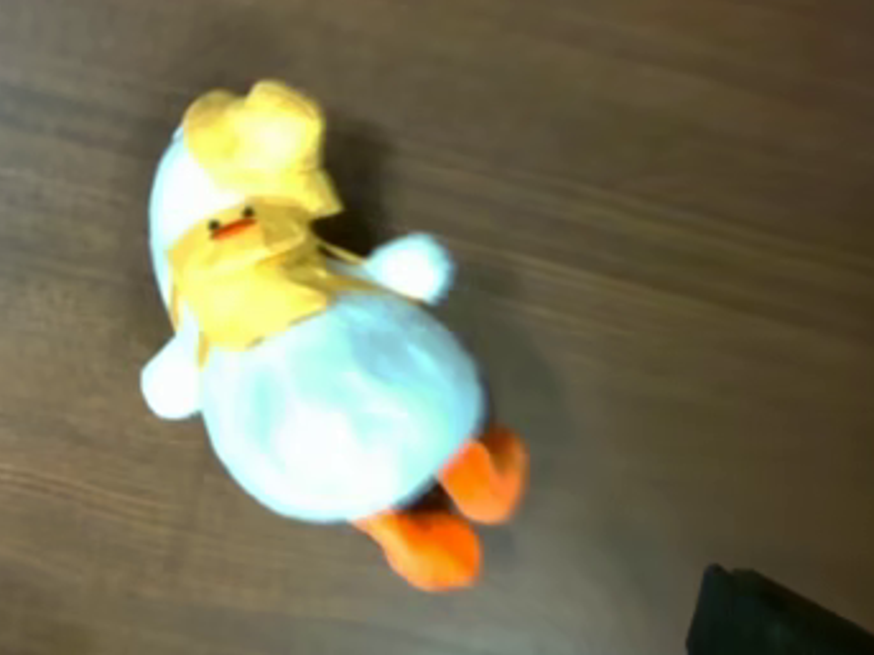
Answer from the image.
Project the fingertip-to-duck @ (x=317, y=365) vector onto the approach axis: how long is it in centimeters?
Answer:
11.1 centimetres.
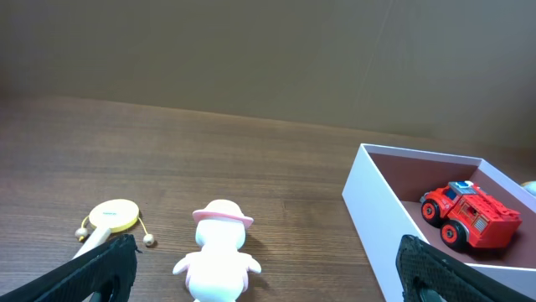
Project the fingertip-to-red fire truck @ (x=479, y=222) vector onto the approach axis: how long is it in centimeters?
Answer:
17.9 centimetres.
